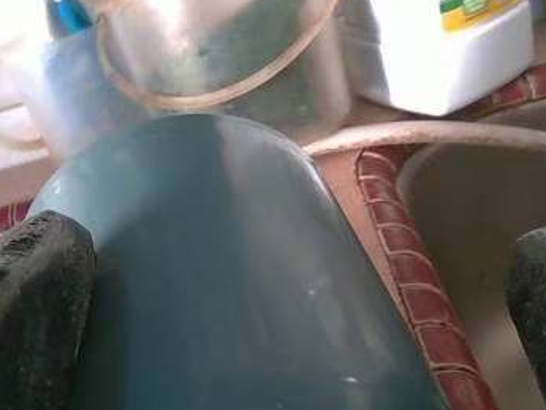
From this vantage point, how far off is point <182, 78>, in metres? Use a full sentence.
Point <182, 78> sits 0.288 m from the camera.
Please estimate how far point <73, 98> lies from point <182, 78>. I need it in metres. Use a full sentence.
The vector from point <73, 98> to point <182, 78> has a length of 0.081 m.
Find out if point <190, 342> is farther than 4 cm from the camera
Yes.
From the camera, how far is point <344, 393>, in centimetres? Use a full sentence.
The camera sees point <344, 393> at a depth of 8.0 cm.
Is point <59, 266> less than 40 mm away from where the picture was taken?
No.
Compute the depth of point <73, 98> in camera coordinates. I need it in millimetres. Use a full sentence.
Point <73, 98> sits 337 mm from the camera.
